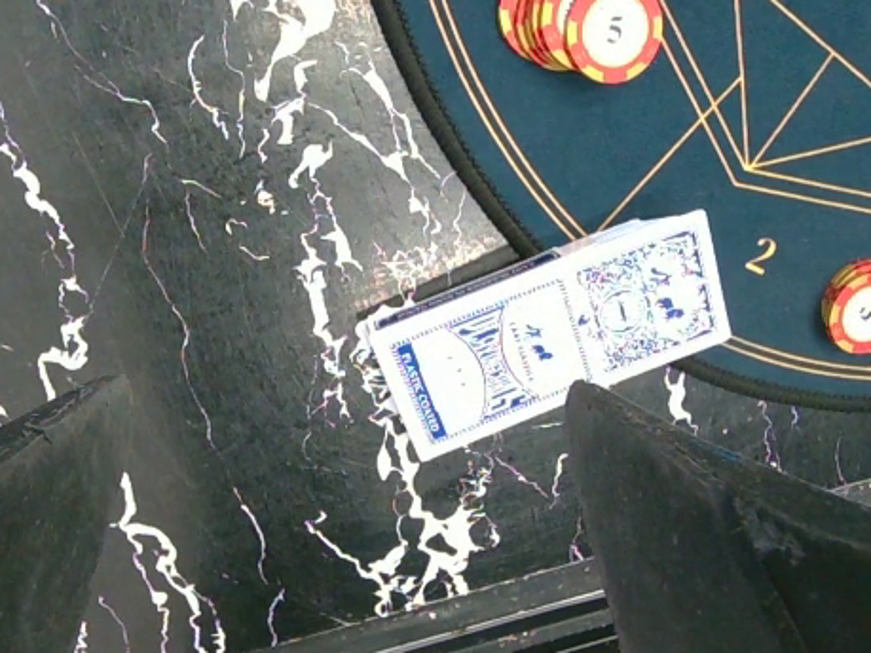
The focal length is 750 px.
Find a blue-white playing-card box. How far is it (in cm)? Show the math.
Position in the image: (625, 300)
Endpoints: (391, 393), (714, 265)
Apparent span = √((714 − 391)² + (393 − 265)²) = 347 px
Real span ≈ 14.9 cm
Distance = focal length × real span / apparent span = 750 × 14.9 / 347 = 32.2 cm
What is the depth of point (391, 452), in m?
0.351
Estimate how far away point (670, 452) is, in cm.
10.4
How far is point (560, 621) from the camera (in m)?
0.393
